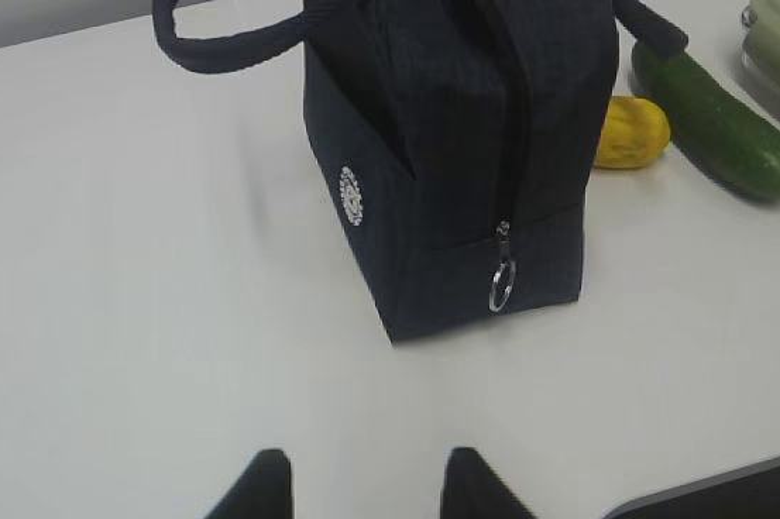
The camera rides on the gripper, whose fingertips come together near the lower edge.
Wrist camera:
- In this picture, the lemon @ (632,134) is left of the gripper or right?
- Right
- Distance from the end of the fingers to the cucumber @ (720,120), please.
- 0.447 m
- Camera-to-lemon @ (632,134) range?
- 0.456 m
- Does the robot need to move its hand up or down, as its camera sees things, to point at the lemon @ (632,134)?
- Up
